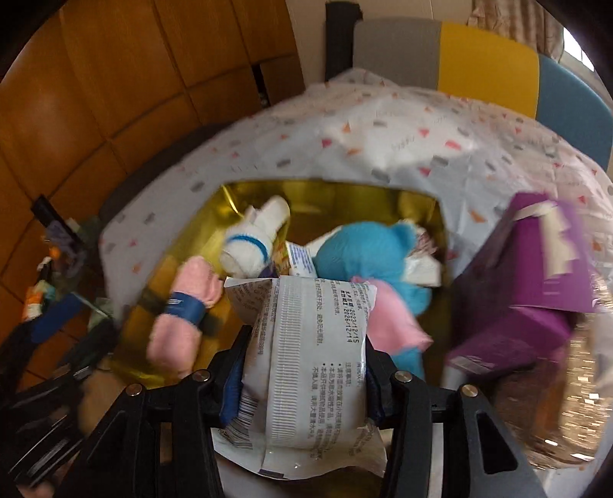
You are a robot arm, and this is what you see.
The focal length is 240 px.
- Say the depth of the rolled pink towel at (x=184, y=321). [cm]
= 20.0
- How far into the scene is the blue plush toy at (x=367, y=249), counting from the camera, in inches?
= 6.2
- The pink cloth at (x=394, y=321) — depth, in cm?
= 12.6
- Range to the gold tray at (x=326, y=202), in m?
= 0.282
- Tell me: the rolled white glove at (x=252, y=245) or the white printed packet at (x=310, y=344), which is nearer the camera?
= white printed packet
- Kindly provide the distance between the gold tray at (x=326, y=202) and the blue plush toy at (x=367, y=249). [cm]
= 14.2
